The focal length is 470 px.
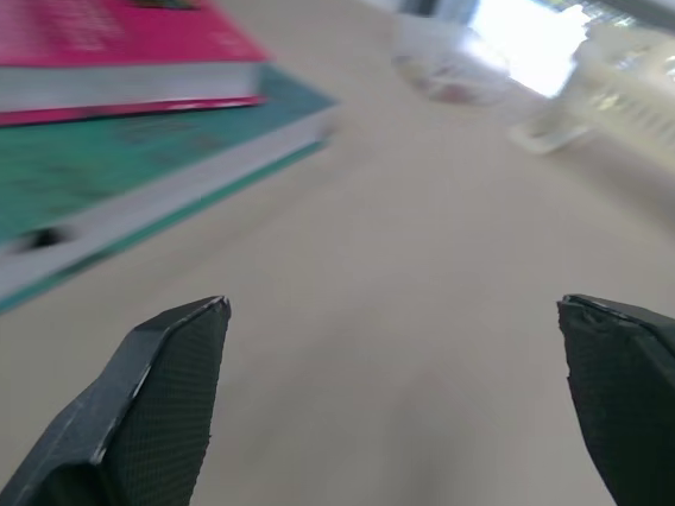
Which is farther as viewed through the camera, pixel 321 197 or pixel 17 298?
pixel 321 197

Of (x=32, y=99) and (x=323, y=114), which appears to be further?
(x=323, y=114)

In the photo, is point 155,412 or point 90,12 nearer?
point 155,412

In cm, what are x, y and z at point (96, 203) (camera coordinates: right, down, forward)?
(-10.2, -2.1, 20.1)

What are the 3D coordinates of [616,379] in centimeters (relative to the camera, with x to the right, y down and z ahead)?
(4.6, 2.1, 7.6)

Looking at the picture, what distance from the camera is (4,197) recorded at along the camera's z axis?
19.0cm

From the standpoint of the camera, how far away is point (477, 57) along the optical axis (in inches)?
20.09

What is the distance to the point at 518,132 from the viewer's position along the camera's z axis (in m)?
0.438

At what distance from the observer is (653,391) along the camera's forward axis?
0.066 meters

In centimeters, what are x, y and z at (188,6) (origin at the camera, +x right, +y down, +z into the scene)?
(-9.7, -16.0, 30.8)

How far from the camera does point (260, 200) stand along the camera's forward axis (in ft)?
0.913

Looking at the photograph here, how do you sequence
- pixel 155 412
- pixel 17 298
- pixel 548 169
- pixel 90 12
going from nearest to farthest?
pixel 155 412, pixel 17 298, pixel 90 12, pixel 548 169

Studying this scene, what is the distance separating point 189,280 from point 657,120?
335 mm

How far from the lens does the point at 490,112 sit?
1.538 ft

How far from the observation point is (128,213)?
0.208 metres

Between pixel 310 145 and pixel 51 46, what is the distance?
15.3cm

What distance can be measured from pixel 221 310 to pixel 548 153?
406mm

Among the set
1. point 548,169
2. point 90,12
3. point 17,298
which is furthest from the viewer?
point 548,169

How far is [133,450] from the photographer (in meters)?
0.060

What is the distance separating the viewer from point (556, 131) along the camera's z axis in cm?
45.2

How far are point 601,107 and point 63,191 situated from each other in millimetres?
361

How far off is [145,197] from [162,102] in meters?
0.077

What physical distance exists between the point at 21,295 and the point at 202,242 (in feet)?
0.269
